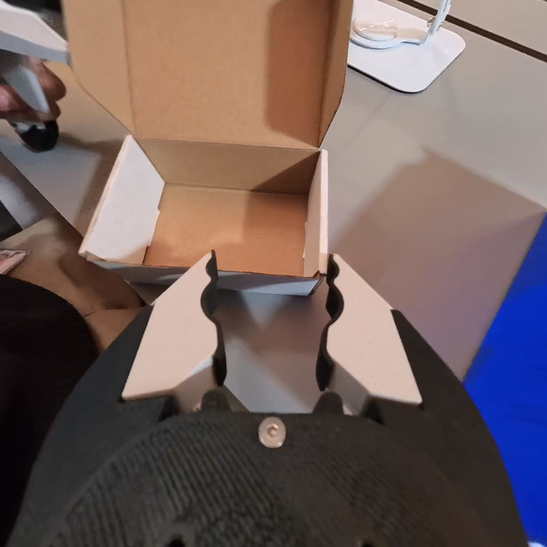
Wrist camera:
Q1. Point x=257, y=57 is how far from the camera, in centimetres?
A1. The depth is 16.2 centimetres.

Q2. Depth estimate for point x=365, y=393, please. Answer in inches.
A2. The depth is 2.4 inches.

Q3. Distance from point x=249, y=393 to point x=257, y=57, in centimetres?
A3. That's roughly 23.8 centimetres.

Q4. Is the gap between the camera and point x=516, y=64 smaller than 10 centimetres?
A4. no

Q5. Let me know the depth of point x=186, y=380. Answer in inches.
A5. The depth is 2.5 inches.

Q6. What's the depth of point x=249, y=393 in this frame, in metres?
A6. Roughly 0.165 metres from the viewpoint.

